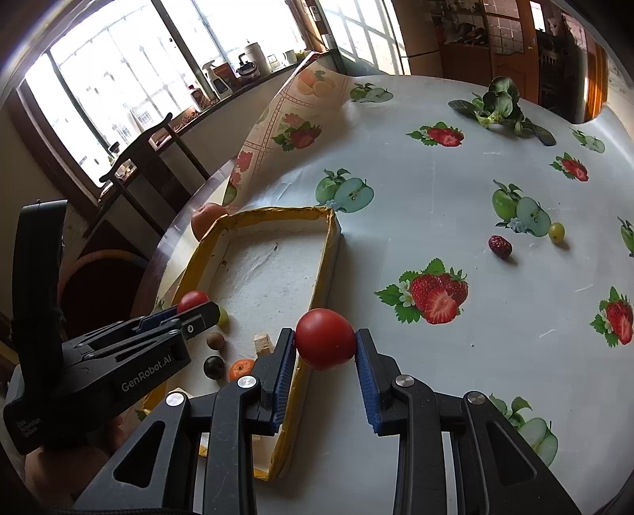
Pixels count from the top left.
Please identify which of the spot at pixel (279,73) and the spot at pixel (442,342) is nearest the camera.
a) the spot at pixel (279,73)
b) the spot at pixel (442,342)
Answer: b)
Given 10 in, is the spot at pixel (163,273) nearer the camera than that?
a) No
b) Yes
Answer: a)
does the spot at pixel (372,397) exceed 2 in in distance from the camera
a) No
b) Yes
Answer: b)
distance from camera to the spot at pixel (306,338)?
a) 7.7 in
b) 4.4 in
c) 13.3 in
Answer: b)
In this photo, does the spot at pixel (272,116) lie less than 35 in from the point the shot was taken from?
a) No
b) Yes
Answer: b)
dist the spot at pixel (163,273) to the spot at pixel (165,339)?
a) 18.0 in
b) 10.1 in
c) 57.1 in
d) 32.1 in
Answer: a)
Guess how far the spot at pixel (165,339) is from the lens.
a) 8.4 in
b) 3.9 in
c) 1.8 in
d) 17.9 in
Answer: b)
